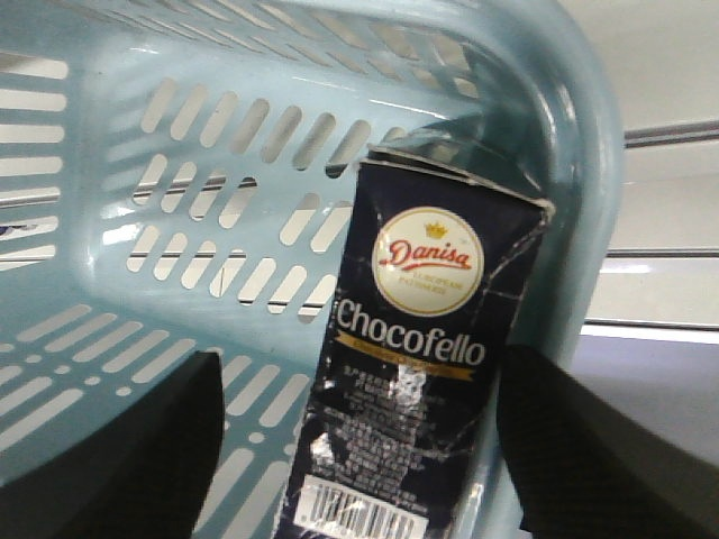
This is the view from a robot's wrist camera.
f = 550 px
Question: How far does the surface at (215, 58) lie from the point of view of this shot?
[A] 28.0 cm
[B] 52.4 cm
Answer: A

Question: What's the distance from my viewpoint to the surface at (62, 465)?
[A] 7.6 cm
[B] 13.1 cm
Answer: A

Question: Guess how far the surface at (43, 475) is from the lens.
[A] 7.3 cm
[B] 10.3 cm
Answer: A

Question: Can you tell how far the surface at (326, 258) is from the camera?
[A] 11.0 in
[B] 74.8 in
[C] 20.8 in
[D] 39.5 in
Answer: A

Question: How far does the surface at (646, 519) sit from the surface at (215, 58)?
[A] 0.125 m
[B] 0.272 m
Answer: B

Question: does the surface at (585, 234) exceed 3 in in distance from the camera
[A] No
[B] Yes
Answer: B

